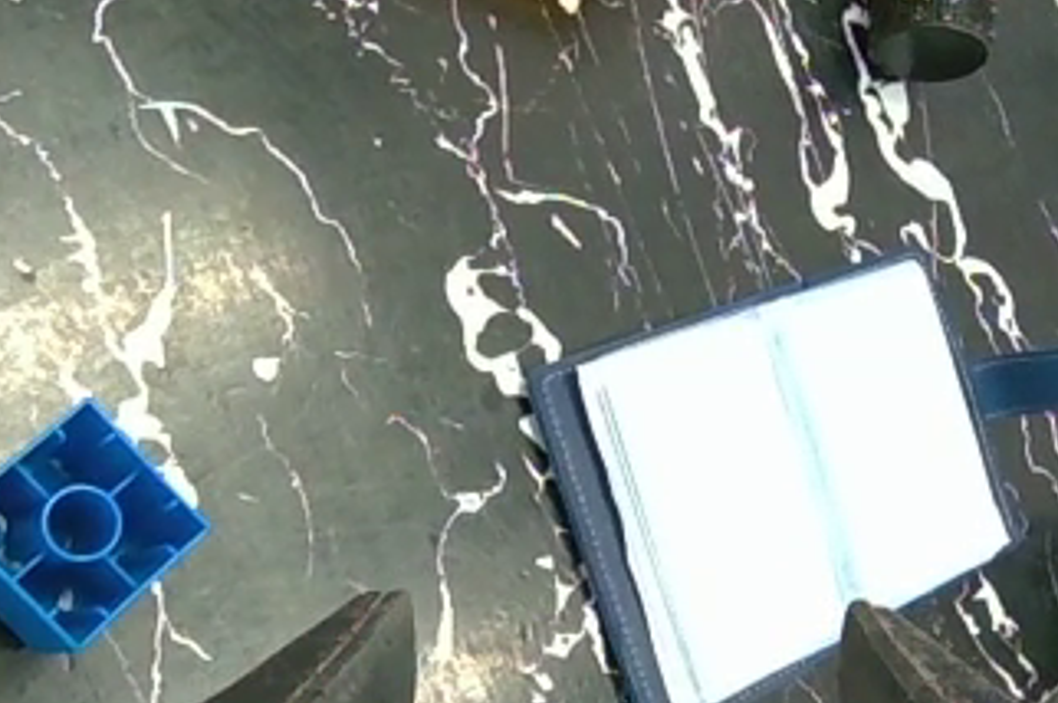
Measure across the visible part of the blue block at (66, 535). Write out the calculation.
Physical size ≈ 3.1 cm
Opposite edges: (4, 467), (128, 603)
Apparent size = √((128 − 4)² + (603 − 467)²) = 184 px
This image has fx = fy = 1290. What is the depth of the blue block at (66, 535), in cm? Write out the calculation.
Depth = focal length × physical size ÷ apparent size = 1290 × 3.1 ÷ 184 = 21.7 cm
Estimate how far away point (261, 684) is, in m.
0.110
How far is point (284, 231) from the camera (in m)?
0.294
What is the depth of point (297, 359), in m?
0.292
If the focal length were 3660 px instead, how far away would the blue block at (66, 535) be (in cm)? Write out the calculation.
Depth = focal length × physical size ÷ apparent size = 3660 × 3.1 ÷ 184 = 61.7 cm
